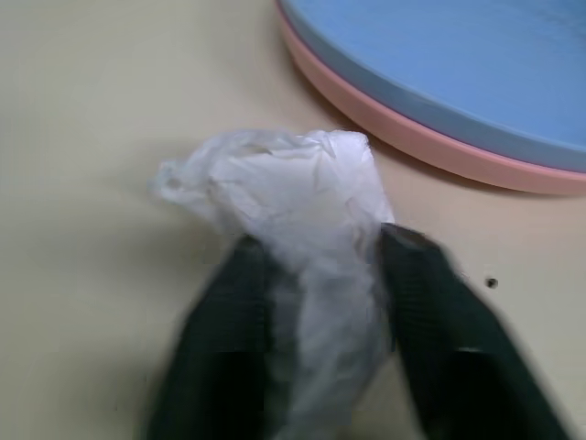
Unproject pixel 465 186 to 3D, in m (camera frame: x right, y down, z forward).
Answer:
(0.063, -0.011, 0.128)

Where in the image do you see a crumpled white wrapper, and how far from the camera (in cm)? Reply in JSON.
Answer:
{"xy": [293, 196], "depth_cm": 9.0}

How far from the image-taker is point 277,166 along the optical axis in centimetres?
9.2

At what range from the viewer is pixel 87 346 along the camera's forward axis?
8.9 cm

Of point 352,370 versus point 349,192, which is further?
point 349,192

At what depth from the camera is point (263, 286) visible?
0.218ft

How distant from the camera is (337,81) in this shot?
12.6cm

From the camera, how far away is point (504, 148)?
0.112 meters

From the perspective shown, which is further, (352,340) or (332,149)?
(332,149)

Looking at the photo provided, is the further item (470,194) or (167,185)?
(470,194)

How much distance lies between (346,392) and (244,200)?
4.8 cm

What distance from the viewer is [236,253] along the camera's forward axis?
0.248 feet

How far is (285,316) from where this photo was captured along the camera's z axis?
0.075 meters

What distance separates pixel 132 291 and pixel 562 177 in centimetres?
13.9

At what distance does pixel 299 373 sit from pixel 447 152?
0.085 metres

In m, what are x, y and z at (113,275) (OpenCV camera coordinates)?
(-0.048, 0.016, 0.099)

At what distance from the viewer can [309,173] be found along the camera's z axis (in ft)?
0.305
